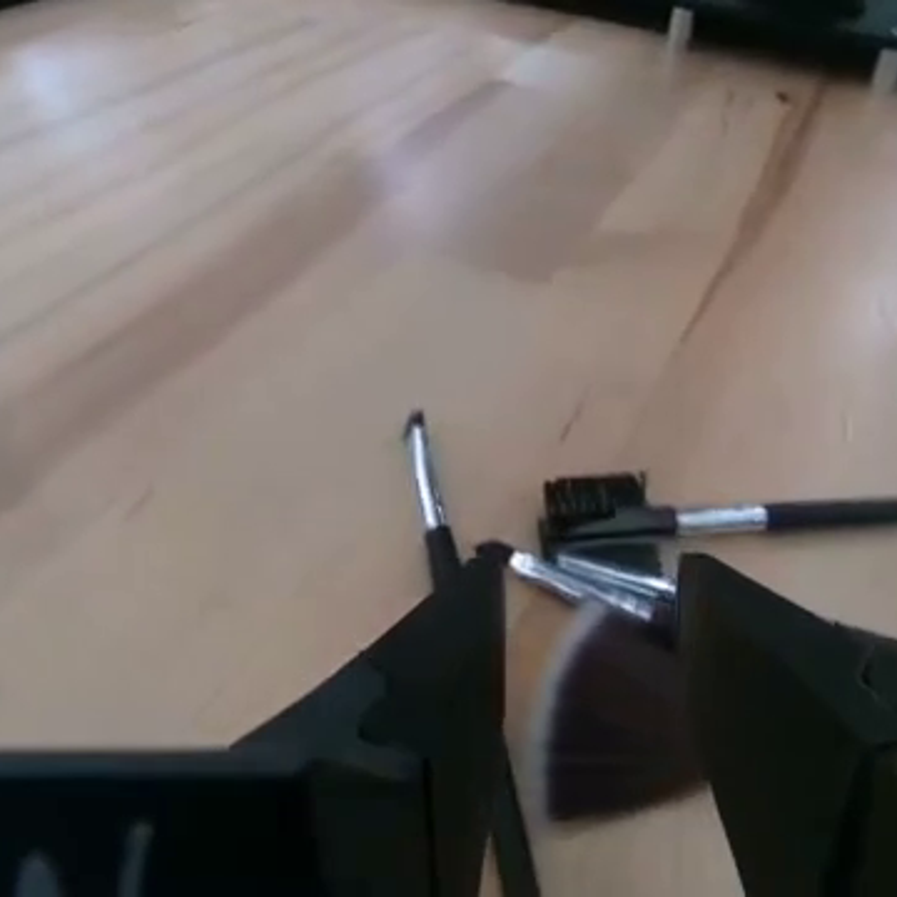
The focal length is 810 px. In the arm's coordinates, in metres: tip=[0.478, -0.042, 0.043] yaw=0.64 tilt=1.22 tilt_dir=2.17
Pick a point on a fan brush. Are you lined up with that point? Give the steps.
Fan brush: at (589, 723)
Where the gripper would land if lowered vertically: (556, 761)
Gap right in the image ≈ 0.006 m
Gap up in the image ≈ 0.007 m
Image right, in the arm's axes = (cos(yaw), sin(yaw)) = (cos(0.64), sin(0.64)) = (0.802, 0.597)
Image up, in the arm's axes = (-sin(yaw), cos(yaw)) = (-0.597, 0.802)
Move = gap right * image right + gap up * image up = 0.006 * (0.802, 0.597) + 0.007 * (-0.597, 0.802) = (0.001, 0.009) m
New position = tip + move = (0.478, -0.042) + (0.001, 0.009) = (0.479, -0.033) m
Distance to move = sqrt(0.001^2 + 0.009^2) = 0.009 m
Lined up (within 0.02 m)? 0.009 < 0.02, so yes
